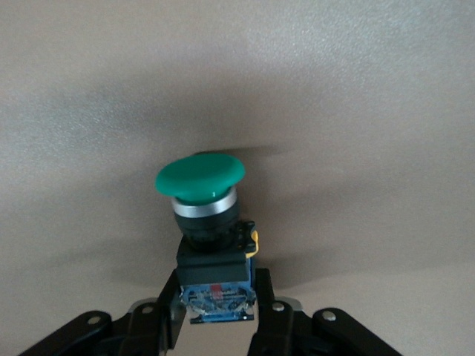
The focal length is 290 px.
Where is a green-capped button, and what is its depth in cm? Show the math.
Position in the image: (198, 179)
Edges: (157, 188), (244, 170)
Size in the image = √((244 - 157)² + (188 - 170)²) = 89 px
True size ≈ 3.8 cm
Distance = focal length × true size / size in the image = 290 × 3.8 / 89 = 12.4 cm
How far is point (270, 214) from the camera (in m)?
0.148
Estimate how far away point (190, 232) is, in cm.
12.5
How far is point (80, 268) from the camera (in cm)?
17.2
